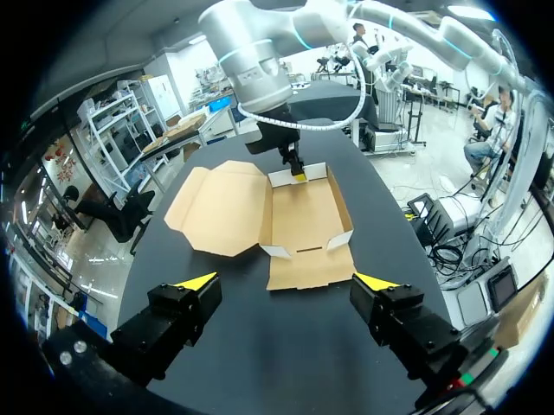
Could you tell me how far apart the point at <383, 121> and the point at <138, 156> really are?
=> 141in
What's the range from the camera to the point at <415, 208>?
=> 43in
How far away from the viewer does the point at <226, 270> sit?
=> 13in
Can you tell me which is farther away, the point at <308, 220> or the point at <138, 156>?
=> The point at <138, 156>
